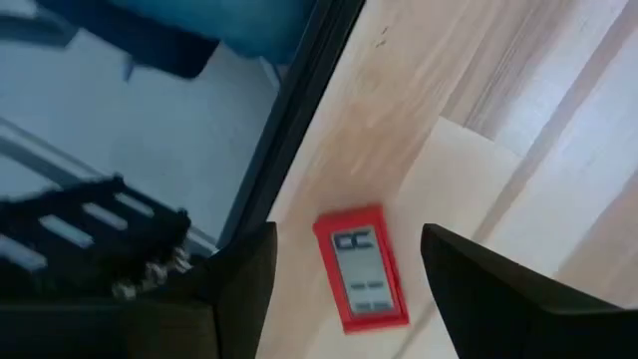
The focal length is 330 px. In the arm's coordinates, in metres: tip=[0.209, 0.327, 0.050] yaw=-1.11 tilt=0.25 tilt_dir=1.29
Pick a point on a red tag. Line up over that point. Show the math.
Red tag: pixel (361, 266)
Where the gripper would land: (361, 194)
Gap right in the picture ≈ 0.001 m
Gap up in the picture ≈ -0.035 m
Picture right, in the arm's axes = (cos(yaw), sin(yaw)) = (cos(-1.11), sin(-1.11)) = (0.445, -0.896)
Picture up, in the arm's axes = (-sin(yaw), cos(yaw)) = (0.896, 0.445)
Move = gap right × picture right + gap up × picture up = 0.001 × (0.445, -0.896) + (-0.035) × (0.896, 0.445) = (-0.031, -0.016) m
New position = tip + move = (0.209, 0.327) + (-0.031, -0.016) = (0.178, 0.311) m
Length of the move = √((-0.031)² + (-0.016)²) = 0.035 m
Lined up before the move (within 0.02 m)? 0.035 ≥ 0.02, so no
